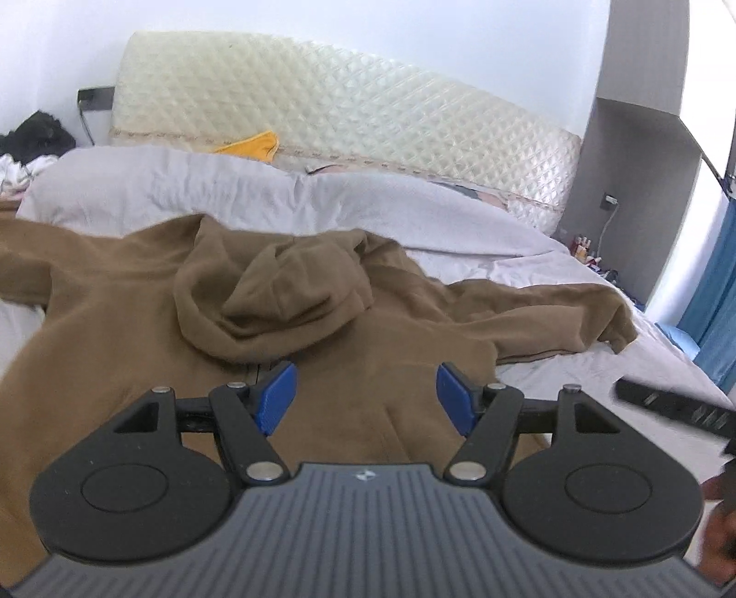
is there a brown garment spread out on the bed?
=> yes, there is
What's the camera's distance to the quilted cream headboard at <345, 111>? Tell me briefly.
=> Around 0.943 m.
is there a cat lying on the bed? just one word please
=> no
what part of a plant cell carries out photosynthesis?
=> the chloroplast
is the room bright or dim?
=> it's bright, with plenty of light on the white walls.
